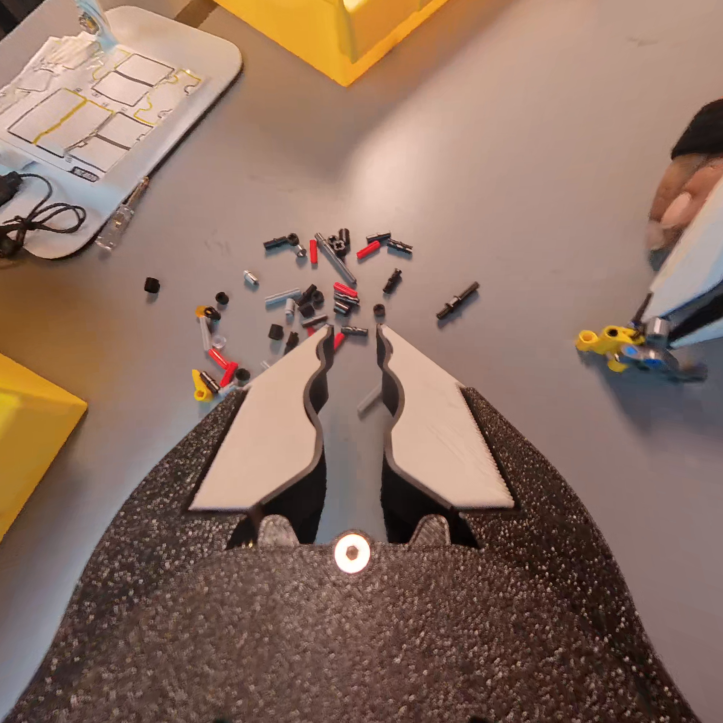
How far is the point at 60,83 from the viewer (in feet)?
0.776

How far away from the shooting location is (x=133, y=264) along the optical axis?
0.692 ft

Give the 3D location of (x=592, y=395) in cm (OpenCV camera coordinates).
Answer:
(12.2, 1.8, 16.1)

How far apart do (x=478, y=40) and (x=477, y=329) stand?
0.757 feet

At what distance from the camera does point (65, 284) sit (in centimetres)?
21.2

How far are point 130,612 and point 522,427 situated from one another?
6.53 inches

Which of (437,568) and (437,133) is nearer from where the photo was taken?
(437,568)

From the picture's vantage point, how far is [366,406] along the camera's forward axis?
0.555 ft

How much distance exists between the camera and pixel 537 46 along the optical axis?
221mm

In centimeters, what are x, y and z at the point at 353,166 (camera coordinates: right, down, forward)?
(-0.6, -13.7, 21.3)

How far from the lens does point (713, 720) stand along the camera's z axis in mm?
125

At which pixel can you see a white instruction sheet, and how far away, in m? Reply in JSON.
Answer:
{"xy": [90, 113], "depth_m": 0.228}

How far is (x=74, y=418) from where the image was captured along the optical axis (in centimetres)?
17.9

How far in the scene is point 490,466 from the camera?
0.072 meters

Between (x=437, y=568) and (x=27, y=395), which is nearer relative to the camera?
(x=437, y=568)

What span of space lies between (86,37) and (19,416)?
350 mm

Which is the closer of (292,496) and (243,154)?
(292,496)

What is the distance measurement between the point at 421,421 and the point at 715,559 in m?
0.170
